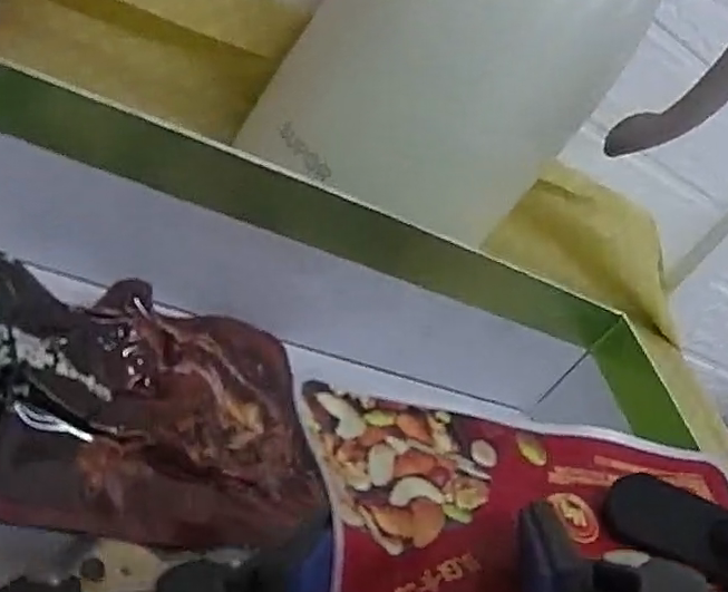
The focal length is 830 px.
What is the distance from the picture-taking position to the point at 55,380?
0.21 m

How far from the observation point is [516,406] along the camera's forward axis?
1.230 feet

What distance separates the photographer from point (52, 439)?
20.3 centimetres

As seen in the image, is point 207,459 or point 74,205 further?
point 74,205

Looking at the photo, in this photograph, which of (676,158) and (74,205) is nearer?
(74,205)

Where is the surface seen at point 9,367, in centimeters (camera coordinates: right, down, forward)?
(-9.4, 1.8, 20.4)

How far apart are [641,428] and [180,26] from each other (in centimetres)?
28.9

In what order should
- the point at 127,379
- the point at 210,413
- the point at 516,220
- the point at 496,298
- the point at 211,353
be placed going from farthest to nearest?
the point at 516,220
the point at 496,298
the point at 211,353
the point at 210,413
the point at 127,379

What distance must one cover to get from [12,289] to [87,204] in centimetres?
4.1

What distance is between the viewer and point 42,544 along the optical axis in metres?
0.20

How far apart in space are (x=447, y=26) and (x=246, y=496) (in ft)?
0.65

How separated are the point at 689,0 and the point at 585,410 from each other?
0.28 metres

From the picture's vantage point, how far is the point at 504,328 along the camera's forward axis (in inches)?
13.40

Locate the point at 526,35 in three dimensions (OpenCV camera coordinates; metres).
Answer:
(0.064, -0.106, 0.320)

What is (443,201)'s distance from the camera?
36.2 centimetres

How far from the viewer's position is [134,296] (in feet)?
0.84

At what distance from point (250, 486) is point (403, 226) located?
0.354 ft

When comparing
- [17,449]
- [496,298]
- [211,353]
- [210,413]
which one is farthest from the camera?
[496,298]

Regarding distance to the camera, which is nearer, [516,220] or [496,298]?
[496,298]

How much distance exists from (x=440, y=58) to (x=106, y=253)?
153 millimetres

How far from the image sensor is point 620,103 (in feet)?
1.65

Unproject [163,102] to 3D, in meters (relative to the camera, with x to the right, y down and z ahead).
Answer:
(-0.099, -0.094, 0.392)

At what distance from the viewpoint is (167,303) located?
0.29 meters
